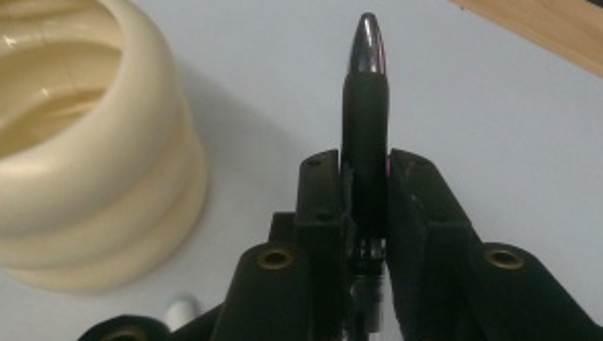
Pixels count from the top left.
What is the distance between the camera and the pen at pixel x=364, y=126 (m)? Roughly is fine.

Roughly 0.09 metres from the viewpoint.

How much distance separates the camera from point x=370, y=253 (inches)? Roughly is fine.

Its depth is about 4 inches.

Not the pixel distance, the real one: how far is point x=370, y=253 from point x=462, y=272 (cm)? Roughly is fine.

Around 2 centimetres, point to point.

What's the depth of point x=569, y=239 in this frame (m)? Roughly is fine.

Close to 0.22 metres.

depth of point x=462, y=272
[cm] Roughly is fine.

Around 7 centimetres.

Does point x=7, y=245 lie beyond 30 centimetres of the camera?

No.

